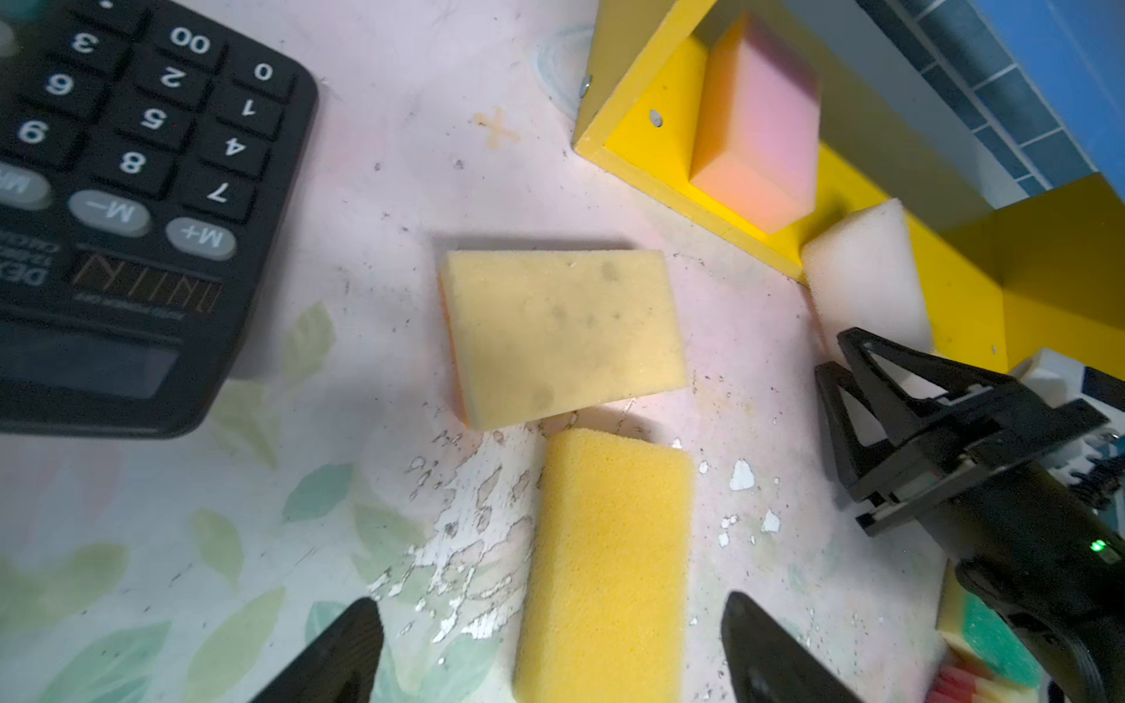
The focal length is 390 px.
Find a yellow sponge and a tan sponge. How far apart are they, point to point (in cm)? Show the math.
Yellow sponge: at (609, 560), depth ≈ 16.8 cm
Tan sponge: at (563, 334), depth ≈ 17.7 cm
Offset across the image ≈ 9.2 cm
Depth offset = 17.7 - 16.8 = 0.9 cm
Distance = √(offset across the image² + depth offset²) = √(9.2² + 0.9²) = 9.2 cm
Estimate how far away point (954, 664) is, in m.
0.313
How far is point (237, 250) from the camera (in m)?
0.129
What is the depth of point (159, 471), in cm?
13.2
